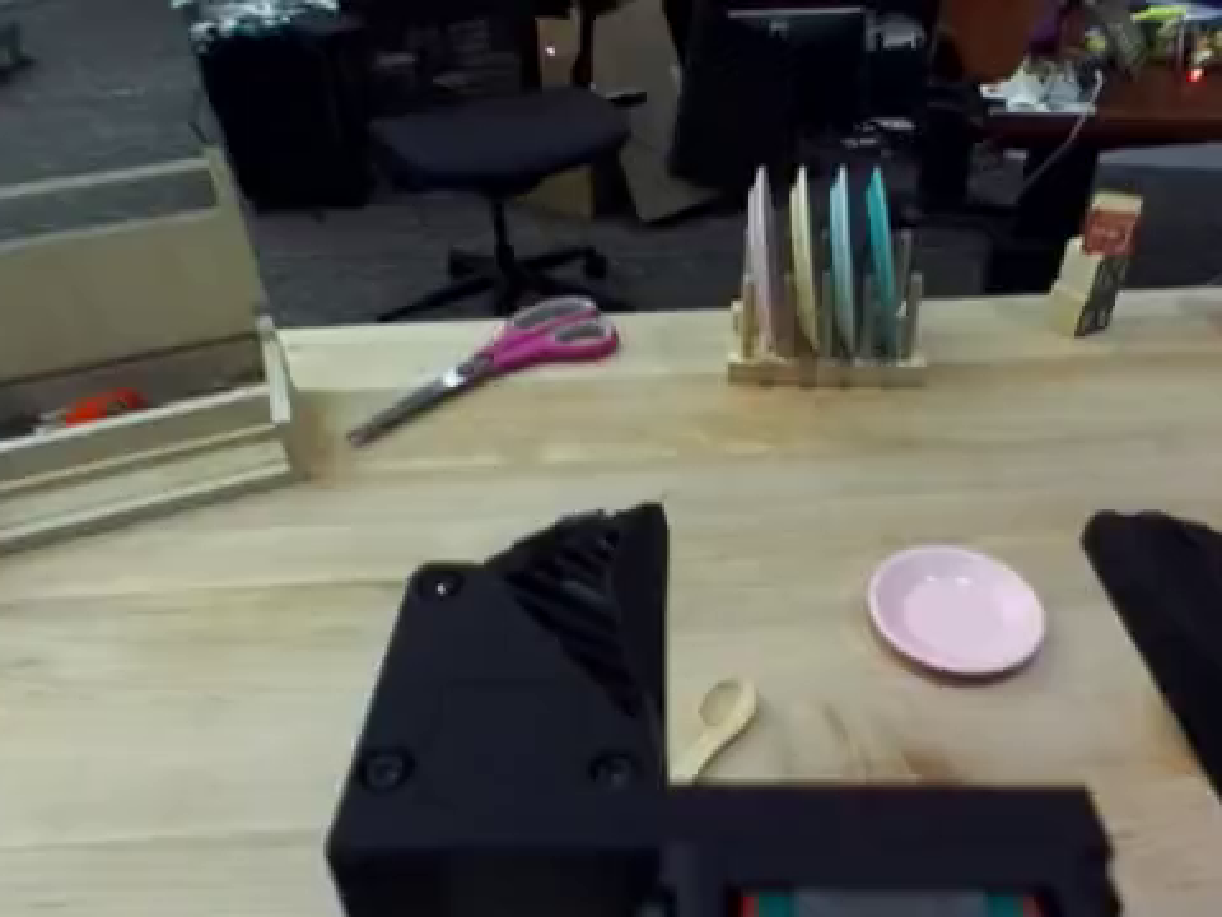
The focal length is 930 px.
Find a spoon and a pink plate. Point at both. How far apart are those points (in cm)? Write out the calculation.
Spoon: at (731, 699), depth ≈ 40.5 cm
Pink plate: at (958, 612), depth ≈ 43.4 cm
Gap across the image ≈ 11.3 cm
Depth gap = 43.4 - 40.5 = 2.9 cm
Total distance = √(gap across the image² + depth gap²) = √(11.3² + 2.9²) = 11.7 cm
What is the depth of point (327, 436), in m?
0.566
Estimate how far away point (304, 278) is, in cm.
267.8
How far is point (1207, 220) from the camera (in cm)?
277.5
